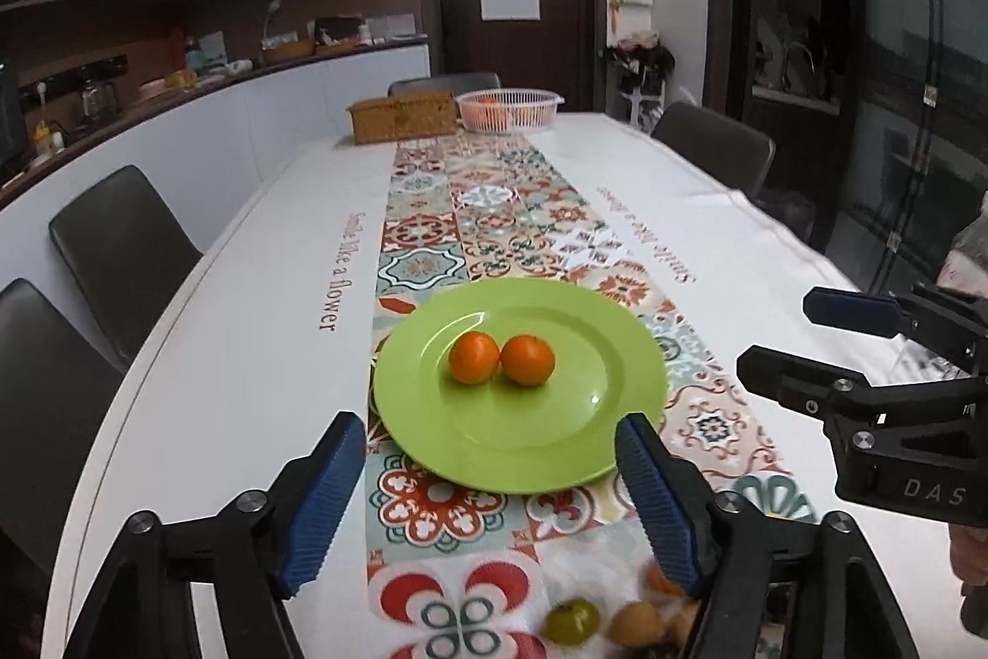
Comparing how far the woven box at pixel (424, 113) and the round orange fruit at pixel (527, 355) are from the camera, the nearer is the round orange fruit.
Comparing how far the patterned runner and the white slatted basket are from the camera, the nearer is the patterned runner.
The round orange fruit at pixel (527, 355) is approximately 0.038 metres in width.
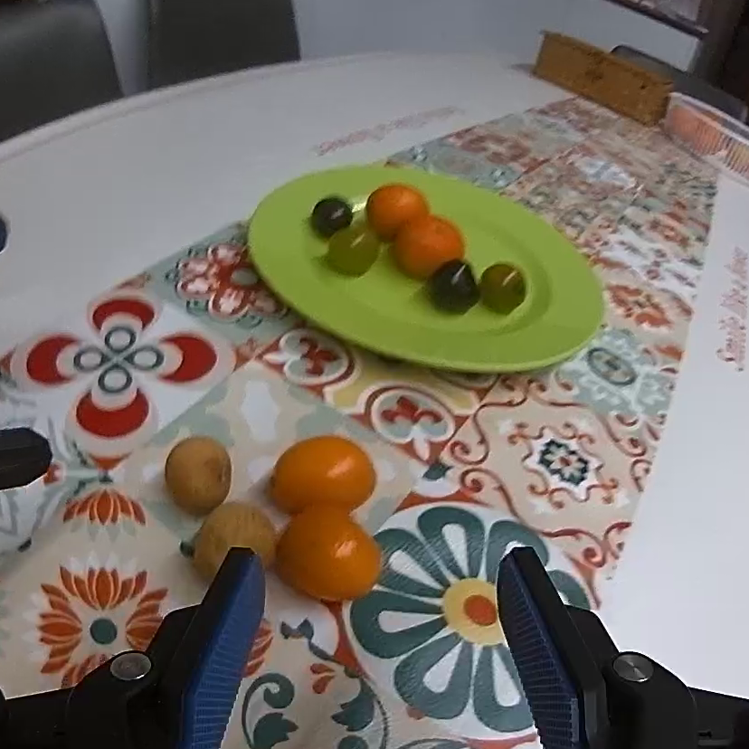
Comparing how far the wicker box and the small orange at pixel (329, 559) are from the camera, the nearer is the small orange.
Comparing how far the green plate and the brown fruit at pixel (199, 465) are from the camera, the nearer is the brown fruit.
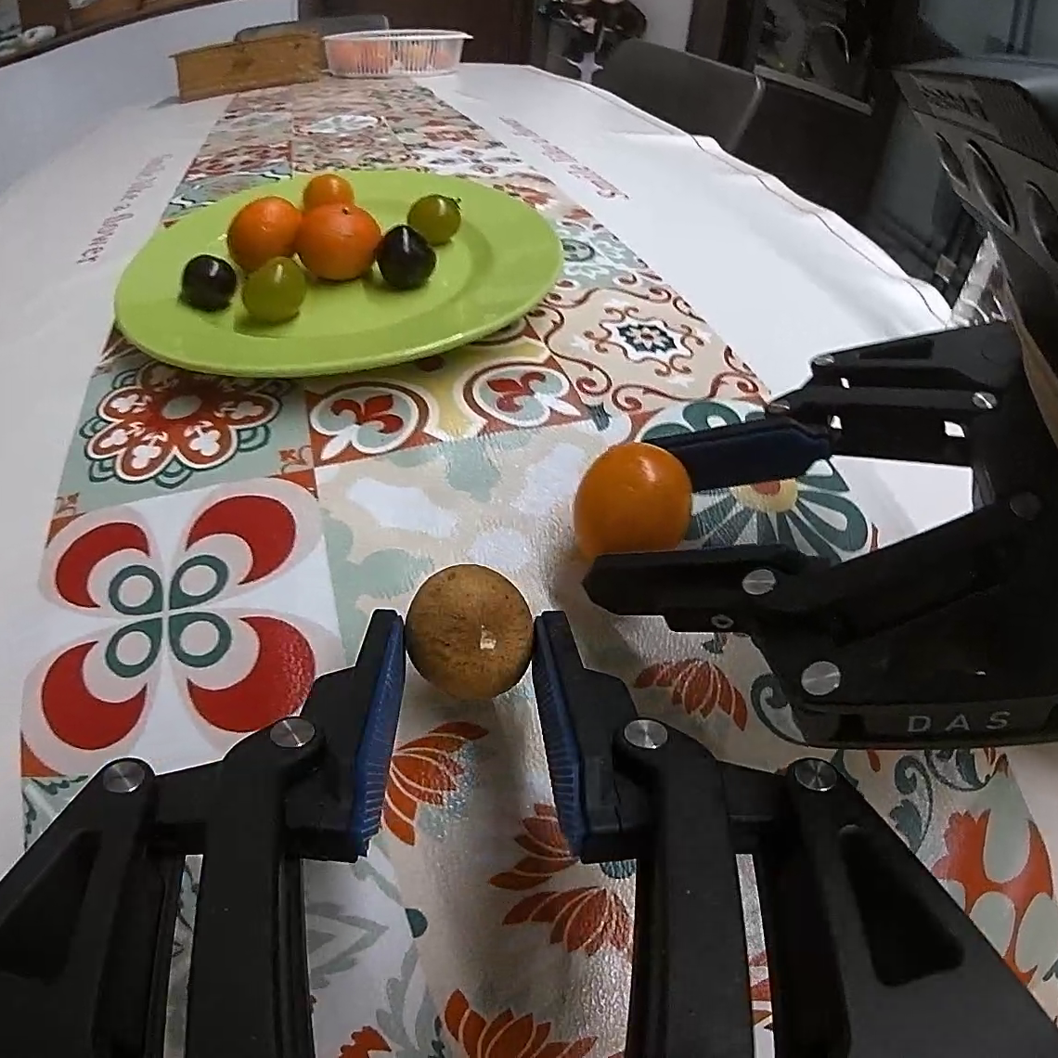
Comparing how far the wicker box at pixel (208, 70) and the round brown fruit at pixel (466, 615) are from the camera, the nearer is the round brown fruit.
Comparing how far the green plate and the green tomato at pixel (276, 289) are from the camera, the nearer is the green tomato.
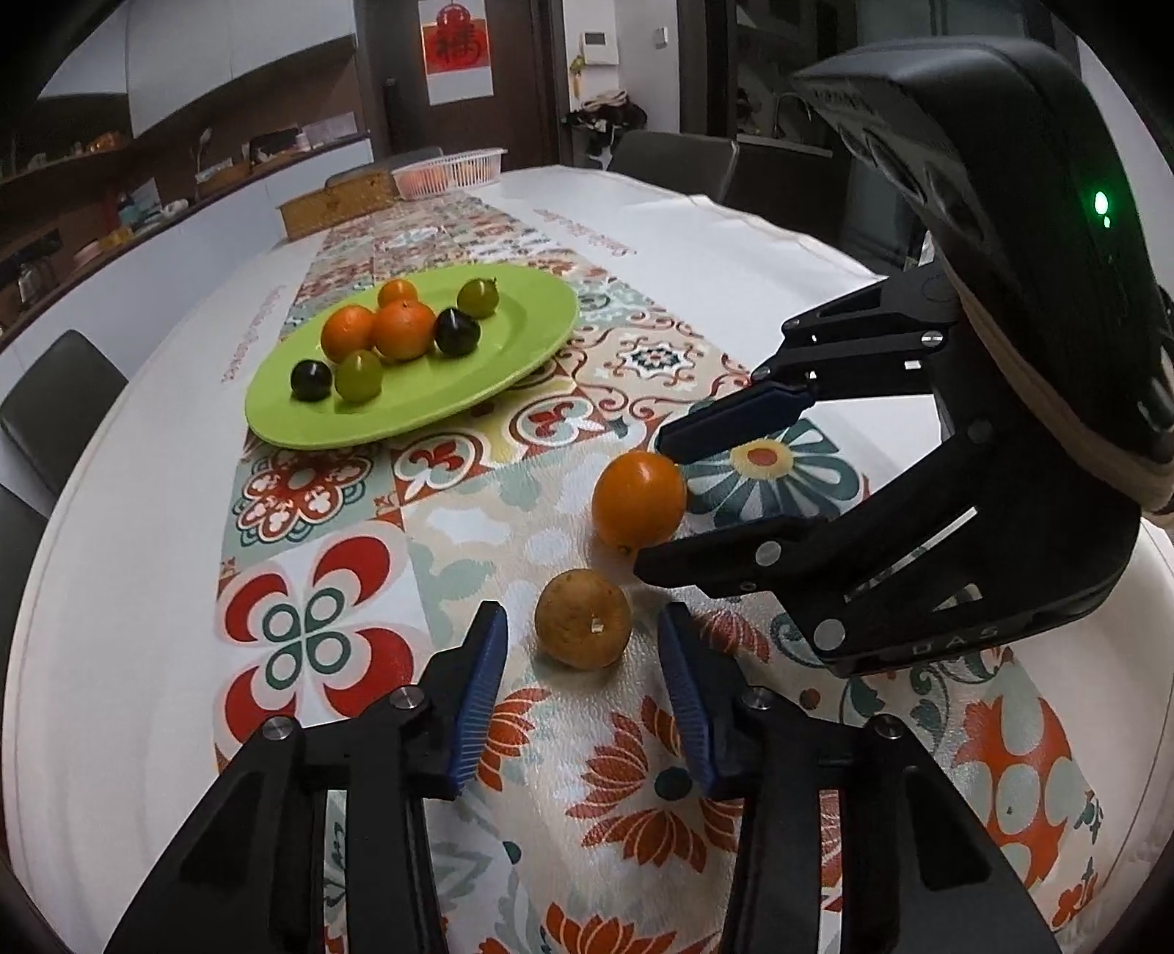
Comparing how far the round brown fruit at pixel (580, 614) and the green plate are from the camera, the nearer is the round brown fruit.
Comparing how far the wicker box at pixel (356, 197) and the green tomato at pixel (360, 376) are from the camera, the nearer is the green tomato.
